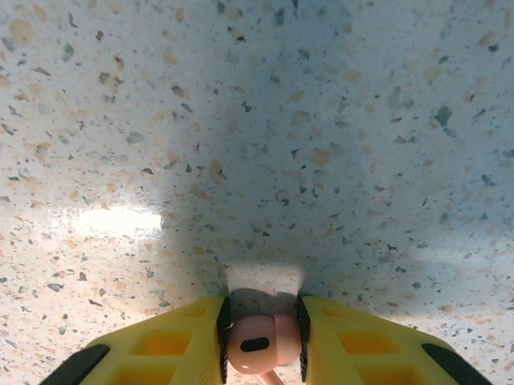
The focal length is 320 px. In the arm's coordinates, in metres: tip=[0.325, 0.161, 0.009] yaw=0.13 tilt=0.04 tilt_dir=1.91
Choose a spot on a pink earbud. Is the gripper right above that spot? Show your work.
Pink earbud: pixel (265, 342)
Where the gripper would land: (262, 312)
Error right in the picture ≈ 0.001 m
Error up in the picture ≈ -0.001 m
Picture right, in the arm's axes = (cos(yaw), sin(yaw)) = (cos(0.13), sin(0.13)) = (0.992, 0.130)
Picture up, in the arm's axes = (-sin(yaw), cos(yaw)) = (-0.130, 0.992)
Move = error right × picture right + error up × picture up = 0.001 × (0.992, 0.130) + (-0.001) × (-0.130, 0.992) = (0.001, -0.001) m
Target = tip + move = (0.325, 0.161) + (0.001, -0.001) = (0.326, 0.160) m
Length of the move = √(0.001² + (-0.001)²) = 0.001 m
Lined up (within 0.02 m)? 0.001 < 0.02, so yes
